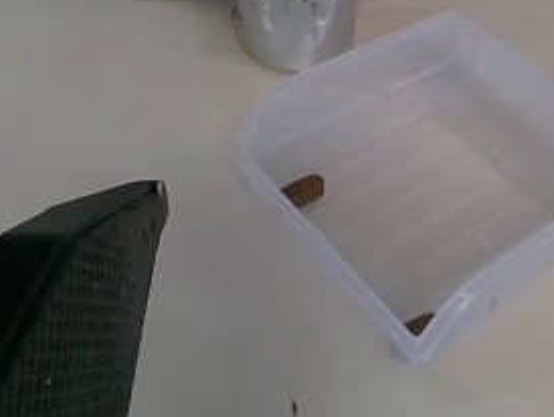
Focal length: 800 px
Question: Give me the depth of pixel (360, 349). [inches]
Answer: 10.7 in.

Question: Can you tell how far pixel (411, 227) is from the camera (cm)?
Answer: 30.6 cm.

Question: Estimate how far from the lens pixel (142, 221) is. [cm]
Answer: 10.1 cm.

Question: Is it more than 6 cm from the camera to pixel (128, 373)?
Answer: Yes.

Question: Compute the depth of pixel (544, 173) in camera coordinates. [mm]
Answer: 322 mm.

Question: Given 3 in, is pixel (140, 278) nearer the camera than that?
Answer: No.

